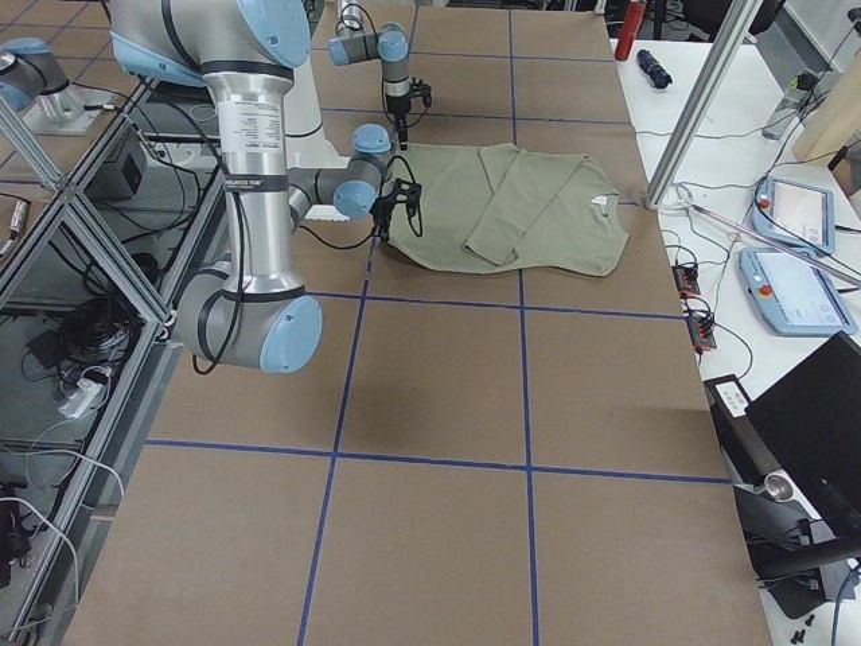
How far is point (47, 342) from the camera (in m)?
2.006
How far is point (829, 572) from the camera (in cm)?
95.2
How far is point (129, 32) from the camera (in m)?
0.631
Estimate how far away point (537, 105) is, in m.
1.757
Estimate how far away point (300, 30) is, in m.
0.647
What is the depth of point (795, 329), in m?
1.299
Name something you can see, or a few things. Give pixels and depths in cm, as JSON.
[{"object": "black laptop computer", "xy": [809, 419], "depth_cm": 87.3}, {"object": "aluminium frame cabinet", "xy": [101, 284], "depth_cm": 207.9}, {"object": "folded dark blue umbrella", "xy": [659, 77], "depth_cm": 197.1}, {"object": "red water bottle", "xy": [631, 23], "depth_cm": 199.5}, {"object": "aluminium frame post", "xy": [736, 22], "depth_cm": 101.8}, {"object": "white power strip", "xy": [81, 400], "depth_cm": 186.2}]
